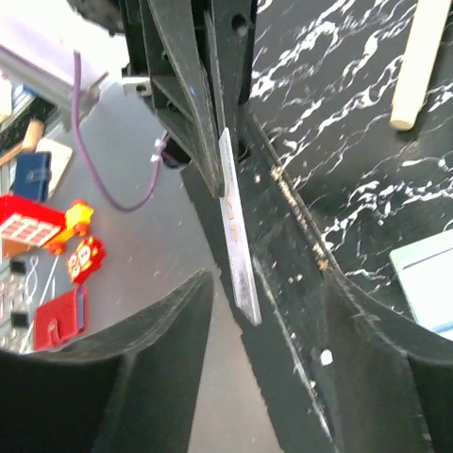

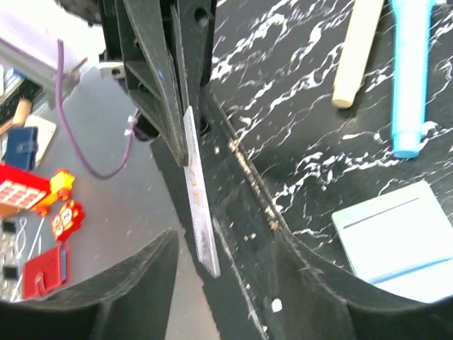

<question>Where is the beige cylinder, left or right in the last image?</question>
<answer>right</answer>
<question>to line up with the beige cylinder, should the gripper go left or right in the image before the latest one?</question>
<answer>right</answer>
